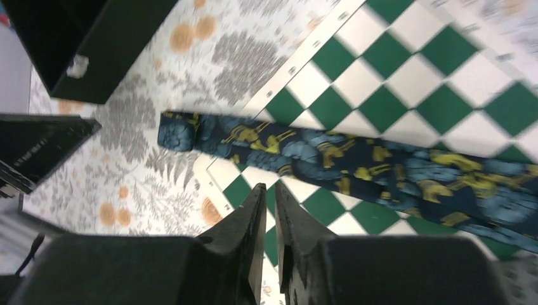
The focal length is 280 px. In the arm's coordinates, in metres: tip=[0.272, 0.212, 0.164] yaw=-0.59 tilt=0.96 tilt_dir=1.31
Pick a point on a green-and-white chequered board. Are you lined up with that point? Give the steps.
Green-and-white chequered board: pixel (402, 73)
Going straight down, the gripper lands at: (332, 174)
Offset right in the image ≈ 0.067 m
Offset up in the image ≈ 0.098 m
Image right, in the arm's axes = (cos(yaw), sin(yaw)) = (cos(-0.59), sin(-0.59)) = (0.831, -0.556)
Image up, in the arm's axes = (-sin(yaw), cos(yaw)) = (0.556, 0.831)
Move = offset right · image right + offset up · image up = 0.067 · (0.831, -0.556) + 0.098 · (0.556, 0.831) = (0.110, 0.044) m
New position = tip + move = (0.272, 0.212) + (0.110, 0.044) = (0.382, 0.256) m
Length of the move = √(0.110² + 0.044²) = 0.118 m
Lined up (within 0.02 m)? 0.118 ≥ 0.02, so no
